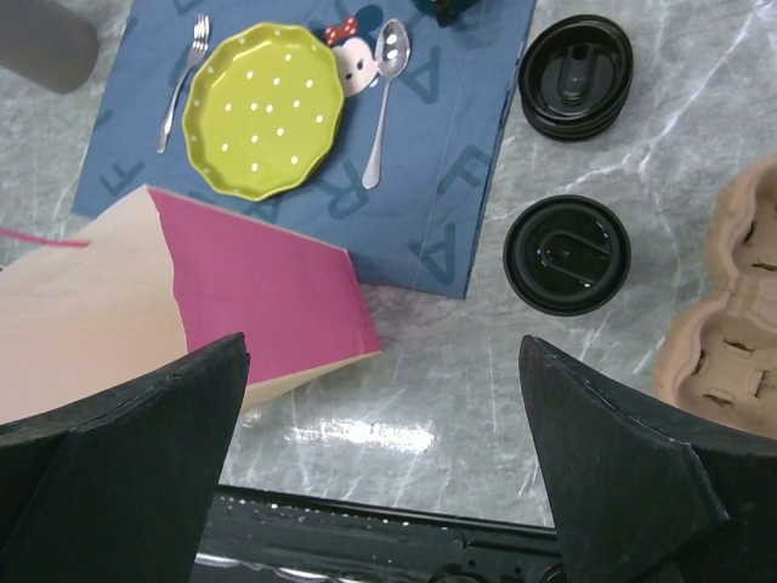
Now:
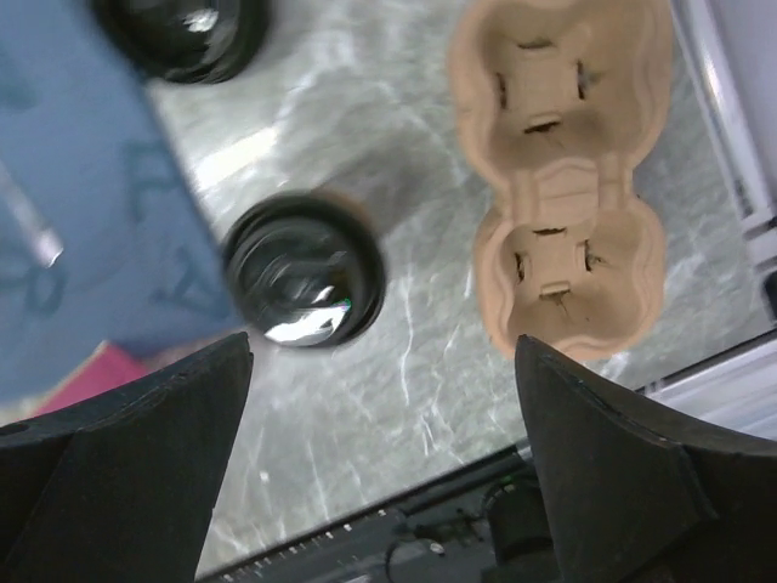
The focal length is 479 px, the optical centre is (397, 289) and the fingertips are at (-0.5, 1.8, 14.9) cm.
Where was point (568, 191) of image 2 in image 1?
out of view
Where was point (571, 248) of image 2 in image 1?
[749, 370]
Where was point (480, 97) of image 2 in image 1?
[746, 211]
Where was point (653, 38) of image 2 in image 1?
out of view
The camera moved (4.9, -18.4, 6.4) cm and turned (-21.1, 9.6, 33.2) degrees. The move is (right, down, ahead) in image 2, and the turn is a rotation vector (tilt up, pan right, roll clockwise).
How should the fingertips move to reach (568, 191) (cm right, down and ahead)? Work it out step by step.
Match in image 1: out of view, so can't triangulate
Depth ≈ 25.6 cm
Right of the camera = (x - centre x) × depth / focal length = (568 - 397) × 25.6 / 479 = 9.1 cm
Down from the camera = (y - centre y) × depth / focal length = (191 - 289) × 25.6 / 479 = -5.2 cm
From the fingertips = (right, down, depth) - fingertips = (9.1, -5.2, 25.6) - (-0.5, 1.8, 14.9) = (9.6, -7.0, 10.7) cm
Is that point where the fingertips would close? no
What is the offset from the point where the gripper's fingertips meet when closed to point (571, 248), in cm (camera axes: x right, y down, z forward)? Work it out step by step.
Match in image 1: (749, 370)
Lens distortion: small
With the camera's turn undone = (749, 370) rotated by (21.1, -9.6, -33.2) degrees = (601, 21)
Parallax in y = 21 - 248 = -227 px
Pixels from centre = 21 - 289 = -268 px
Depth = (focal length × move down - pixels from centre × move ahead) / parallax = (479 × (-18.4) - (-268) × 6.4) / (-227) = (-8813.6 - (-1715.2)) / (-227) = -7098.4 / (-227) = 31.3 cm
Right of the camera = (x - centre x) × depth / focal length = (571 - 397) × 31.3 / 479 = 11.4 cm
Down from the camera = (y - centre y) × depth / focal length = (248 - 289) × 31.3 / 479 = -2.7 cm
From the fingertips = (right, down, depth) - fingertips = (11.4, -2.7, 31.3) - (-0.5, 1.8, 14.9) = (11.9, -4.5, 16.4) cm
Is that point where the fingertips would close? no
